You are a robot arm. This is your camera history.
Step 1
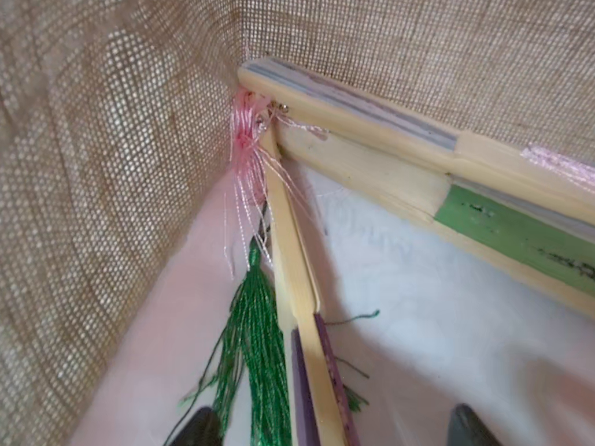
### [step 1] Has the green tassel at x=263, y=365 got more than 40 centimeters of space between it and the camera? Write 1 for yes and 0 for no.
0

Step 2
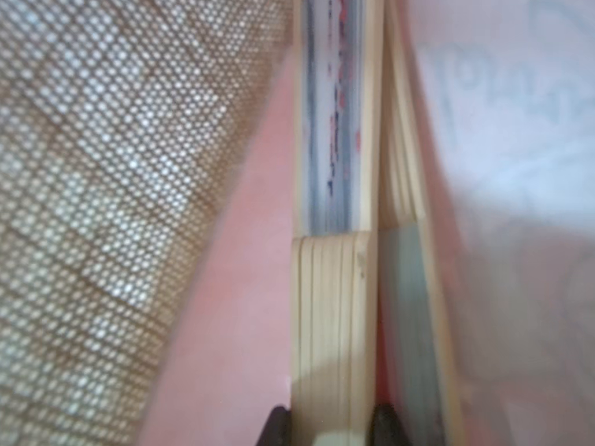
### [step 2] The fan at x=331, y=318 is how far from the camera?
10.2 centimeters

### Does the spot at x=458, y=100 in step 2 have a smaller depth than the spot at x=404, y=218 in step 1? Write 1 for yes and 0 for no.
1

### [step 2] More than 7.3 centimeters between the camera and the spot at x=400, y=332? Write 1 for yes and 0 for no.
1

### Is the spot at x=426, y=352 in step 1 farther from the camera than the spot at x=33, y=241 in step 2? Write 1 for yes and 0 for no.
1

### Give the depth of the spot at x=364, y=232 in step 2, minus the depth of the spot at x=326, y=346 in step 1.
-3.7 centimeters

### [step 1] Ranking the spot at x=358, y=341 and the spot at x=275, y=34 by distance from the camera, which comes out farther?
The spot at x=275, y=34

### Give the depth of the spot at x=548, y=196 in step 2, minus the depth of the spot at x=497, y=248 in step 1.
-9.0 centimeters

